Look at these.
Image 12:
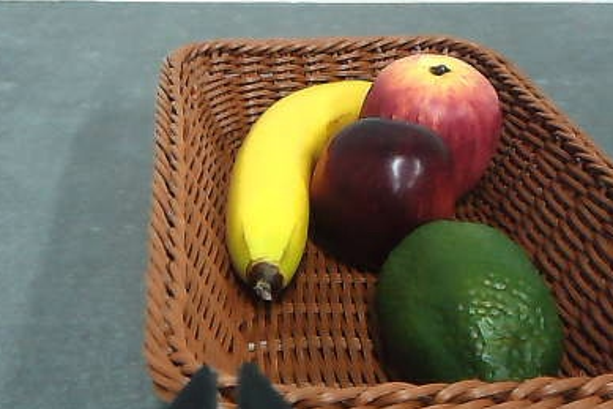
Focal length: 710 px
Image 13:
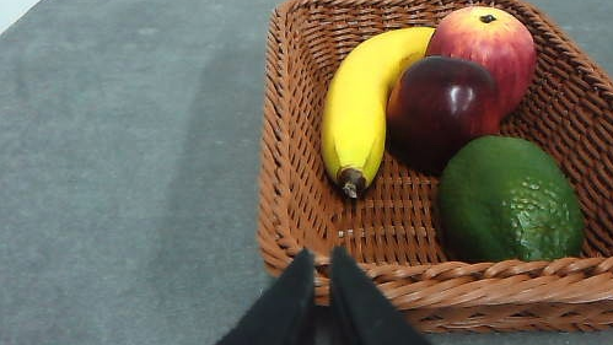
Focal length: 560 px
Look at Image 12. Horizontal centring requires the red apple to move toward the left.
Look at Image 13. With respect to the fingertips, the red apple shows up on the right side of the frame.
